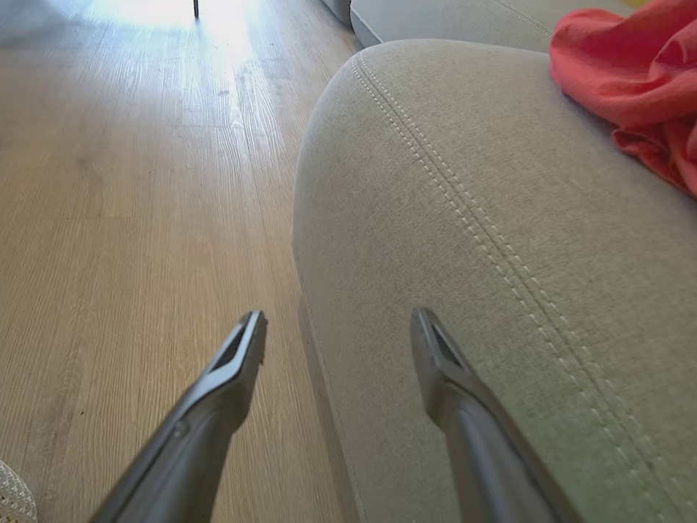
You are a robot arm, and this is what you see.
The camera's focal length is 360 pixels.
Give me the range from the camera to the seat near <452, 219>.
0.181 meters

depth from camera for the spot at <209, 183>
0.659 meters

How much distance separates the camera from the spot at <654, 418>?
0.116 meters

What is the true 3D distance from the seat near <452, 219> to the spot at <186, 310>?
0.410 meters

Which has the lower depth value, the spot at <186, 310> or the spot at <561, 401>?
The spot at <561, 401>

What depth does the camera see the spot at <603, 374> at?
0.127 meters

